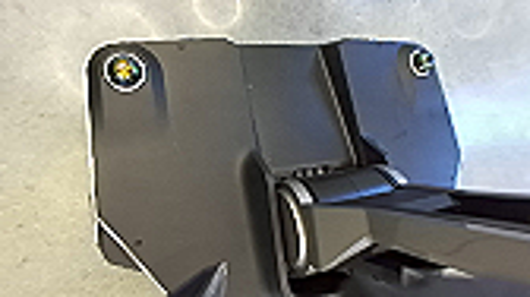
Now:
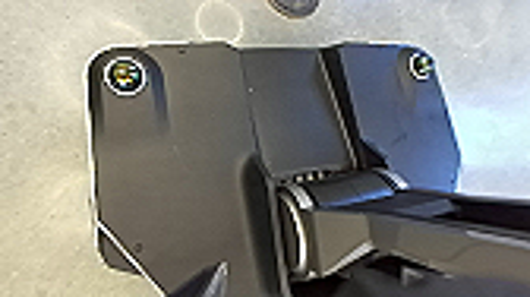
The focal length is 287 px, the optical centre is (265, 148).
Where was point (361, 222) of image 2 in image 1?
[360, 217]
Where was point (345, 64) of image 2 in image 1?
[345, 61]
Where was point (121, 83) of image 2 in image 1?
[121, 80]
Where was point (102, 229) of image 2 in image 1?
[102, 225]
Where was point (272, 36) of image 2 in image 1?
[273, 31]
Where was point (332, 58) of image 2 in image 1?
[332, 55]
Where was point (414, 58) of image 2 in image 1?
[414, 55]
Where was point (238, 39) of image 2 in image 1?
[238, 35]
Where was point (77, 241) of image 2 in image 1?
[77, 238]
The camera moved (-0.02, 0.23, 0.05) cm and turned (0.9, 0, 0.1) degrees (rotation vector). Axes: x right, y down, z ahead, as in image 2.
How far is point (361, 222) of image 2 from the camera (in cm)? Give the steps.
Match in image 1: (360, 217)
Lens distortion: small
With the camera's turn undone = (360, 217) rotated by (-0.9, 0, -0.1) degrees = (360, 222)
Disparity in x = 360 − 361 = -1 px, too small to triangulate
Estimated depth ≈ 29.1 cm
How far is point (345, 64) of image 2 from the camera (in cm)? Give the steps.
Match in image 1: (345, 61)
Lens distortion: small
With the camera's turn undone = (345, 61) rotated by (-0.9, 0, -0.1) degrees = (344, 66)
Disparity in y = 66 − 64 = 2 px, too small to triangulate
Estimated depth ≈ 53.3 cm
